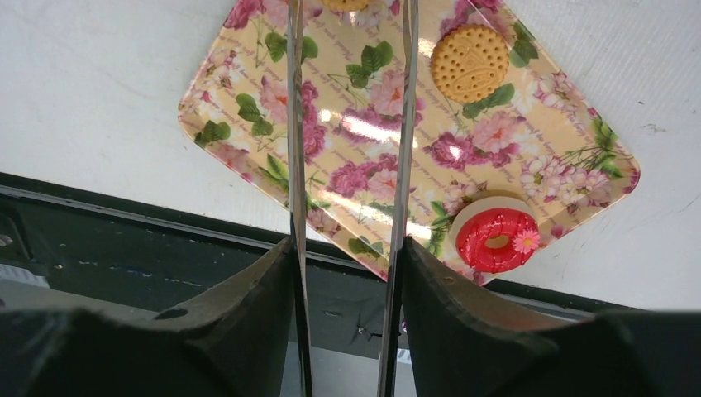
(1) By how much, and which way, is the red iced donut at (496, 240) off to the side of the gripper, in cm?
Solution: Something like 11.9 cm right.
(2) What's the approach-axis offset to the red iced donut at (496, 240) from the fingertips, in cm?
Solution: Approximately 7.8 cm.
